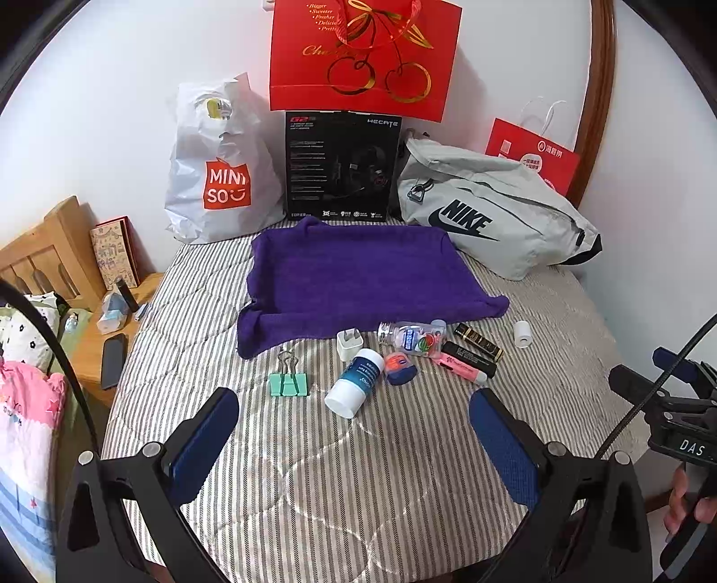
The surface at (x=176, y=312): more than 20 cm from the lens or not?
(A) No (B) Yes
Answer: B
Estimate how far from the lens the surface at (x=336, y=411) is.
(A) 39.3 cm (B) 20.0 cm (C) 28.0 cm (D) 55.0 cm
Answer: C
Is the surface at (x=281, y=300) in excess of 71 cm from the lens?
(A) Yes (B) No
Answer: B
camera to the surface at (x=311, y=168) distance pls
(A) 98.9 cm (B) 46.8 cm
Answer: B
